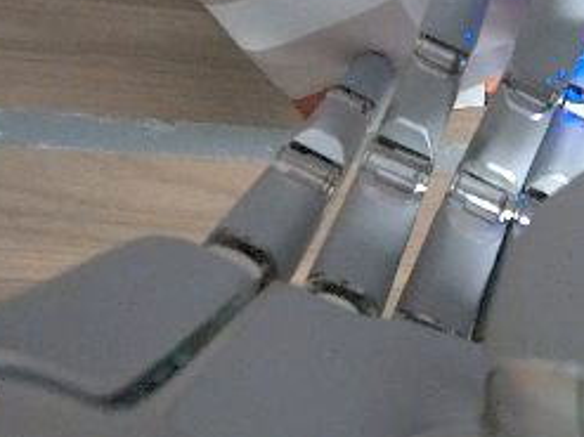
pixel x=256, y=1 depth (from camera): 170 mm
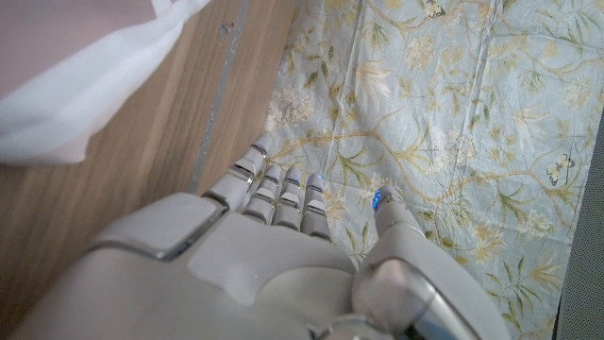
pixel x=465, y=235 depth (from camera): 549 mm
